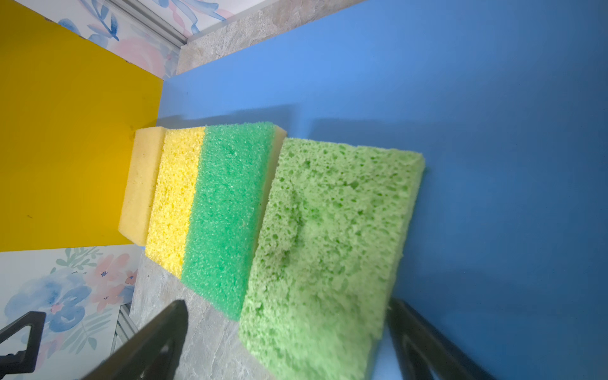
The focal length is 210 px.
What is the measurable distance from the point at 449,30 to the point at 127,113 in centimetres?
30.1

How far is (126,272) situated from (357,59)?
75.2cm

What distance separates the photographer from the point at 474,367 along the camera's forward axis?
0.203 ft

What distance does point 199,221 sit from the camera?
158 mm

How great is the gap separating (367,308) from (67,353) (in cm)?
81.0

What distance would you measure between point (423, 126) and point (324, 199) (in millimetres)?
55

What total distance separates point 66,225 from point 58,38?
0.557 feet

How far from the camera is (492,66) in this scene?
8.6 cm

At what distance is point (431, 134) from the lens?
9.6 centimetres

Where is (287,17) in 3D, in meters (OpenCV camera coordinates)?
(-0.001, -0.274, 0.360)

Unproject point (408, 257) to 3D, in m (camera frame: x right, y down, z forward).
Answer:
(0.055, 0.029, 0.096)

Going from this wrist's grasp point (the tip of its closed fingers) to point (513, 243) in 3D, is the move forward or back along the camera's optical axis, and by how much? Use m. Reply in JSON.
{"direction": "back", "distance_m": 0.017}

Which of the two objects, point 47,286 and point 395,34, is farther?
point 47,286

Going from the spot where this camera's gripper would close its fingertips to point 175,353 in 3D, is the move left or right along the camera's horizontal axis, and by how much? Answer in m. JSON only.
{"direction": "left", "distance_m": 0.040}

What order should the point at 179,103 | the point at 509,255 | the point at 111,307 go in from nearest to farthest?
the point at 509,255 → the point at 179,103 → the point at 111,307

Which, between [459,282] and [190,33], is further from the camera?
[190,33]

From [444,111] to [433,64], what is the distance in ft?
0.073

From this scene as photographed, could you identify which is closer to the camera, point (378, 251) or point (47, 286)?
point (378, 251)

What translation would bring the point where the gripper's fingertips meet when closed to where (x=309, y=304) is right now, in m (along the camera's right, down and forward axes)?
(0.011, 0.000, 0.005)

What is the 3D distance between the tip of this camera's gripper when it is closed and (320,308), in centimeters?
1.6

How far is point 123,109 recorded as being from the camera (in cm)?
24.4

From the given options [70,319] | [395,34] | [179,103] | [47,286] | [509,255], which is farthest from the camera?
[70,319]

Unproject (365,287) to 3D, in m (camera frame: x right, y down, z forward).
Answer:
(0.031, 0.037, 0.086)

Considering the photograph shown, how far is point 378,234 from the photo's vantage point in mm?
85

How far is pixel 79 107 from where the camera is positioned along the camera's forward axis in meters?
0.216

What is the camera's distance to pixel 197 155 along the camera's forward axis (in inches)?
6.99

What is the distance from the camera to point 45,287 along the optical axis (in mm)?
478
